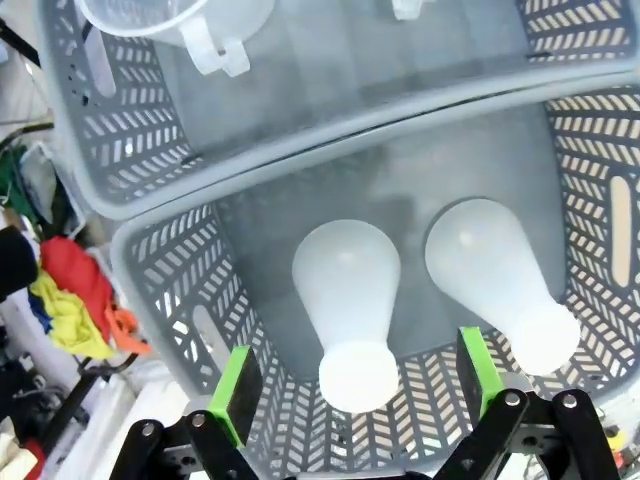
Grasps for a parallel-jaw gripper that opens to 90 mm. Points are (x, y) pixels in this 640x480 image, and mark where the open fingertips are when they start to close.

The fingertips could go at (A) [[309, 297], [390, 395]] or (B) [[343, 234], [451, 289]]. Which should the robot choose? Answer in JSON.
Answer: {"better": "A", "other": "misses"}

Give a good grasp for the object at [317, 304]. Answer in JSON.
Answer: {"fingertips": [[298, 331], [406, 368]]}

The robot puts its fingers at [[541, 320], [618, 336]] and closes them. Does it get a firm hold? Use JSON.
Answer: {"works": false, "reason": "finger_hits_object"}

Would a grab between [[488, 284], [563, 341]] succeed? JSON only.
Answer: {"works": true}

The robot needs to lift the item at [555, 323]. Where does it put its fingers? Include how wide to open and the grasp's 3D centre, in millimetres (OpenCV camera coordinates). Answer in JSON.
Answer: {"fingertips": [[494, 357], [560, 273]], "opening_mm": 62, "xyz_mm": [116, 40, 181]}

